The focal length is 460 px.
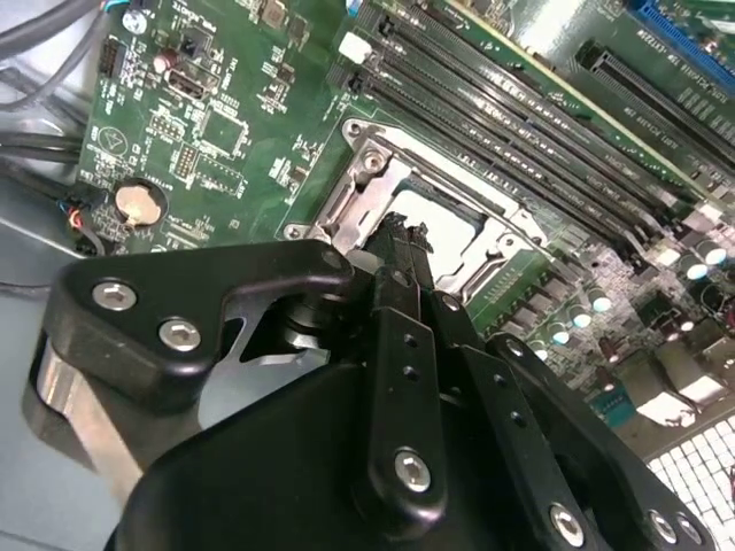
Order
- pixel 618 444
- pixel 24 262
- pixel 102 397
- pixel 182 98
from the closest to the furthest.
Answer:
1. pixel 102 397
2. pixel 618 444
3. pixel 182 98
4. pixel 24 262

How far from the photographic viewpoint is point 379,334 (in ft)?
0.294

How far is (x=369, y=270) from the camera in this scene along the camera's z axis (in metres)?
0.127

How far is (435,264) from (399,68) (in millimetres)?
84

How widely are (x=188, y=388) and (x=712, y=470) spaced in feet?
0.786

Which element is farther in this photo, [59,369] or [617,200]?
[617,200]

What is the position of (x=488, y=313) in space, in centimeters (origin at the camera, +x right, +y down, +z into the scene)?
(6.2, 2.0, 23.0)

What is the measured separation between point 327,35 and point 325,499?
0.154 meters

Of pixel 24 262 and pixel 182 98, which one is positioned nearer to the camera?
pixel 182 98

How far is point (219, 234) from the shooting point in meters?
0.214

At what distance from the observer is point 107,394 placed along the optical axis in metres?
0.067

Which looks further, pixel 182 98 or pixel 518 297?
pixel 518 297

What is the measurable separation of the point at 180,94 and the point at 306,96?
0.050 metres

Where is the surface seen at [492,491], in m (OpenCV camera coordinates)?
(0.020, 0.035, 0.073)

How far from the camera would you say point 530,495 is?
0.066 meters

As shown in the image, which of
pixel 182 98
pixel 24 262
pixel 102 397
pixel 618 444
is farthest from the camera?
pixel 24 262

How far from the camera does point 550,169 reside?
18.2cm

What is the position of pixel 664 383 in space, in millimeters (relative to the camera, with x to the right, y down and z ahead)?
(144, 53, 218)

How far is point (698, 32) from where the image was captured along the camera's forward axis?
140 mm

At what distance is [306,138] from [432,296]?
0.096 m

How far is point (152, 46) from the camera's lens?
6.61 inches

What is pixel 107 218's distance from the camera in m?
0.214

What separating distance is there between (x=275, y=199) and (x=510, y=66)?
0.108 m
